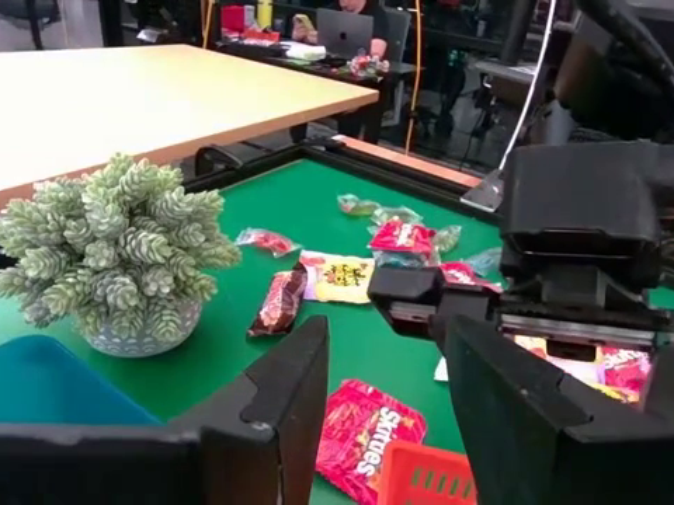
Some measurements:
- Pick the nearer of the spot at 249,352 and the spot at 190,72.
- The spot at 249,352
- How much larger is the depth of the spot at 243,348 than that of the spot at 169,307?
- About 8cm
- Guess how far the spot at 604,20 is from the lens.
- About 16cm
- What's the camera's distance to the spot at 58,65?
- About 101cm
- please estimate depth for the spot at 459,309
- About 20cm
